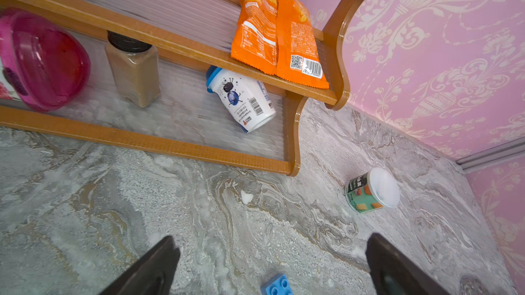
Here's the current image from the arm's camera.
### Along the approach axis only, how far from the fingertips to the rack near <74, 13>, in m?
0.127

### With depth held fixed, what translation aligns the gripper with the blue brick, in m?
right by 0.009 and down by 0.192

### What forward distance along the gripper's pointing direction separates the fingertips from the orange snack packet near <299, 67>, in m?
0.187

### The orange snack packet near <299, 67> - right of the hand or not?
Yes.

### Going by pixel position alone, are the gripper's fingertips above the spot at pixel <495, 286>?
Yes.

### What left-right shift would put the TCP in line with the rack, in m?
left by 0.167

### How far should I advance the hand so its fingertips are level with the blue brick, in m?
0.072

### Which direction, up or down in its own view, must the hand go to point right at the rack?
up

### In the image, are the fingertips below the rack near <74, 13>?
Yes.

